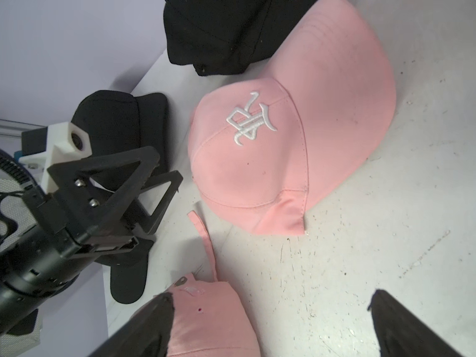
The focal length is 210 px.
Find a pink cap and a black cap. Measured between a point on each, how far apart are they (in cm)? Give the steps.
Pink cap: at (284, 130), depth ≈ 19.8 cm
Black cap: at (222, 35), depth ≈ 24.5 cm
Gap across the image ≈ 13.4 cm
Depth gap = 24.5 − 19.8 = 4.7 cm
Distance = √(gap across the image² + depth gap²) = √(13.4² + 4.7²) = 14.2 cm
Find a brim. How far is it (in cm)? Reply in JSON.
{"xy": [330, 66], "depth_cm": 17.8}
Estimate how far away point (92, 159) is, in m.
0.192
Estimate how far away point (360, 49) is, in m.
0.171
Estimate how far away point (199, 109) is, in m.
0.226
